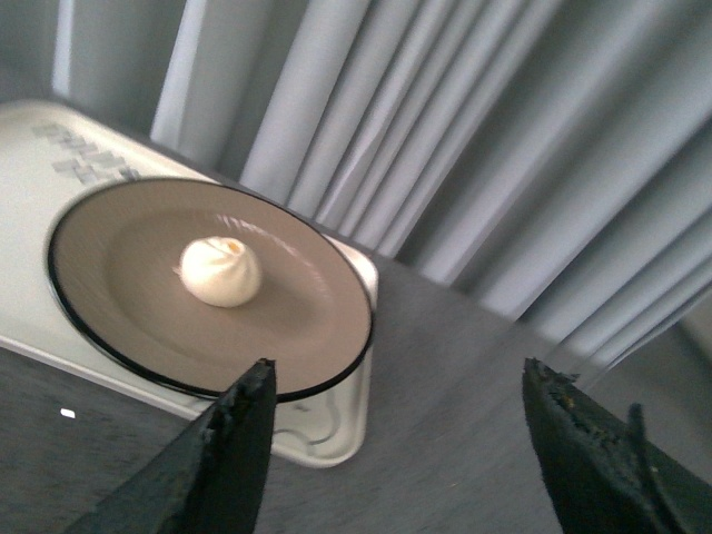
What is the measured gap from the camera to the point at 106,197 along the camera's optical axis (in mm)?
325

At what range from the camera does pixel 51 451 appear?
0.750ft

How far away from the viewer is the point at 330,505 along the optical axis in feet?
0.909

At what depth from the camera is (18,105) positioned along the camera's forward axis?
0.463 metres

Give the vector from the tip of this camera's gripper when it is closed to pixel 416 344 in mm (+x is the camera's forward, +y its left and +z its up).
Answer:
(360, -55, -52)

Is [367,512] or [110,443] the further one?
[367,512]

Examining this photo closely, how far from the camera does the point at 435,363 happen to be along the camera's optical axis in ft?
1.481

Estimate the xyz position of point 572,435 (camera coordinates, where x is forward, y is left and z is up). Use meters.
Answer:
(0.079, -0.039, -0.029)

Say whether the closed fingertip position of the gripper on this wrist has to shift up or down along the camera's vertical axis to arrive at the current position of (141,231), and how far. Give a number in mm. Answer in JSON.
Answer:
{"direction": "up", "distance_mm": 53}

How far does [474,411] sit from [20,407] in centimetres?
35.0

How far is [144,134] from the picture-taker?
536 millimetres

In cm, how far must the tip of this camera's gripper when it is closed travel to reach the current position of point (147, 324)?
23.0

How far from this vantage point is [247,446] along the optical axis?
7.9cm

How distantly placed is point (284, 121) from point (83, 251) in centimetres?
27.0

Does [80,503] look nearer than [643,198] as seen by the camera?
Yes

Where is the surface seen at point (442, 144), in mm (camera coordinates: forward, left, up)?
(483, -94, 140)

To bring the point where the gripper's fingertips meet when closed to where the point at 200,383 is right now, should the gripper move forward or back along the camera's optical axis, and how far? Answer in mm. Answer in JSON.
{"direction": "forward", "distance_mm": 146}

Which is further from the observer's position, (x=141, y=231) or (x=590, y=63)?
(x=590, y=63)

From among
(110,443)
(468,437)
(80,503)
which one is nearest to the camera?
(80,503)

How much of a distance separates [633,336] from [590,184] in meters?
0.231

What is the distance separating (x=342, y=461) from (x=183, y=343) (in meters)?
0.132

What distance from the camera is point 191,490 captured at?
0.199ft

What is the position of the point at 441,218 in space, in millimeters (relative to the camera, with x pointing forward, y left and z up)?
(562, -107, 68)

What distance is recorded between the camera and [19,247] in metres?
0.317

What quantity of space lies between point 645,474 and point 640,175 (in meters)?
0.499

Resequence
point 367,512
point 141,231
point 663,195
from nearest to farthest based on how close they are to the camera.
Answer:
point 367,512, point 141,231, point 663,195

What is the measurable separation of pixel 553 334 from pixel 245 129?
490mm
